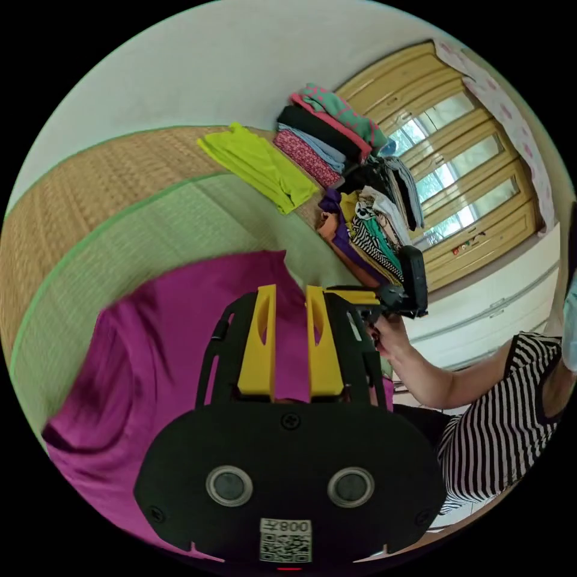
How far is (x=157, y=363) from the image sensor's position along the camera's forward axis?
0.459 feet

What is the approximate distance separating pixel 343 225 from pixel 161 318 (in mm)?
457

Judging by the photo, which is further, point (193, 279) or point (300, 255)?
point (300, 255)

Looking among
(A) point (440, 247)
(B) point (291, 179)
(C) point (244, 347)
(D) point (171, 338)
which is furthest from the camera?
(A) point (440, 247)

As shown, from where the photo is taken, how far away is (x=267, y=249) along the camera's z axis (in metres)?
0.31

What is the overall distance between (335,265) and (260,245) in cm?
23.1

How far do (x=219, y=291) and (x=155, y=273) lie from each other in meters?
0.09

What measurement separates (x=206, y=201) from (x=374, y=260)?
454mm

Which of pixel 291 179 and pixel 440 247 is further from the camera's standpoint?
pixel 440 247

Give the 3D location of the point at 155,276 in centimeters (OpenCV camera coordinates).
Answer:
(-16.7, -2.2, 17.0)

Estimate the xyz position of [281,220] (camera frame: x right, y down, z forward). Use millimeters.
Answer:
(-22, -170, 373)

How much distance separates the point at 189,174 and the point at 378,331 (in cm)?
45.7

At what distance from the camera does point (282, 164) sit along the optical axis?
18.64 inches

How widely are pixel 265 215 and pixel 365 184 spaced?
540mm

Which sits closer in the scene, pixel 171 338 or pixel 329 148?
pixel 171 338

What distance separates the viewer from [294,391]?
9.25 inches

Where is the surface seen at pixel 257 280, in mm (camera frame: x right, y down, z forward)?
(-52, -21, 262)

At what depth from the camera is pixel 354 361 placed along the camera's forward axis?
73 mm

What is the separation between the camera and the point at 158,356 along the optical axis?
0.467 feet

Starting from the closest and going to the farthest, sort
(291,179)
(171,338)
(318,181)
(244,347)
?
1. (244,347)
2. (171,338)
3. (291,179)
4. (318,181)

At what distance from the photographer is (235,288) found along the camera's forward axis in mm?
234

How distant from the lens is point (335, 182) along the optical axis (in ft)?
2.07

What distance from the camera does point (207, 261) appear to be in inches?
8.55
